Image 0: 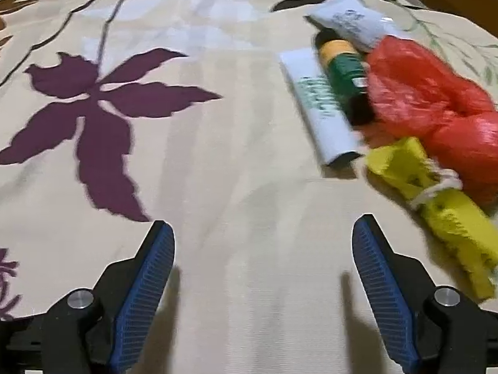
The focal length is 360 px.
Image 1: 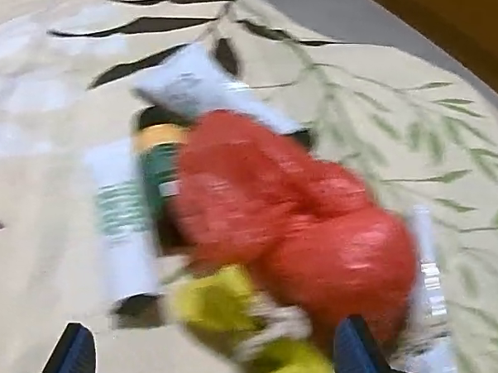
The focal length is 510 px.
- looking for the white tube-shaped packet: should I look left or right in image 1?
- Left.
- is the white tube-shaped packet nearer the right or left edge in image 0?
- Right.
